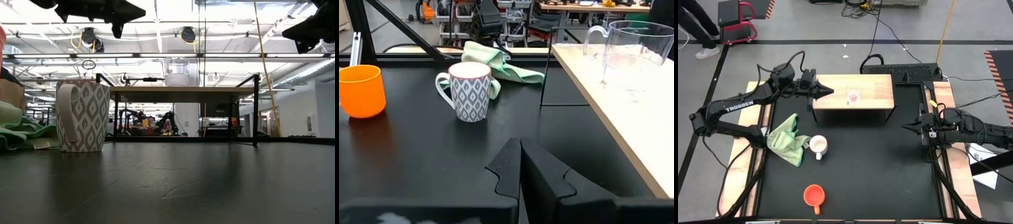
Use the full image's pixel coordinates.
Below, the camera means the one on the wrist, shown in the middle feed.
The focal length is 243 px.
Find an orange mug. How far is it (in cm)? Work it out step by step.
Location: (359, 89)
Endpoints: (347, 66), (355, 117)
Size in the image = √((355 - 347)² + (117 - 66)²) = 52 px
Physical size ≈ 10.8 cm
Distance from the camera = focal length · physical size / size in the image = 243 · 10.8 / 52 = 50.5 cm
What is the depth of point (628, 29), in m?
0.308
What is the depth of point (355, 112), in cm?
48.9
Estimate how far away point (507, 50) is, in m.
0.813
